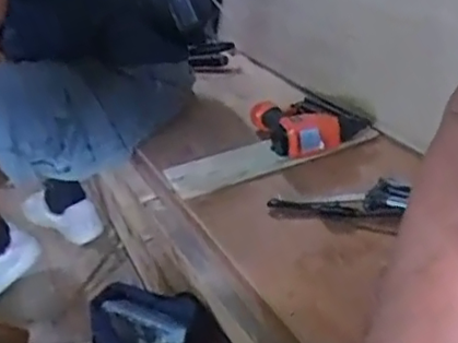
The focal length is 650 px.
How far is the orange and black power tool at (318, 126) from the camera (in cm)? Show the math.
Edge pixels: (257, 133), (367, 118)
True span parallel to the image plane: about 18.5 cm
Span in pixels = sqrt((367 - 257)^2 + (133 - 118)^2) = 111 px
Distance = focal length * true span / span in pixels = 650 * 18.5 / 111 = 108.3 cm
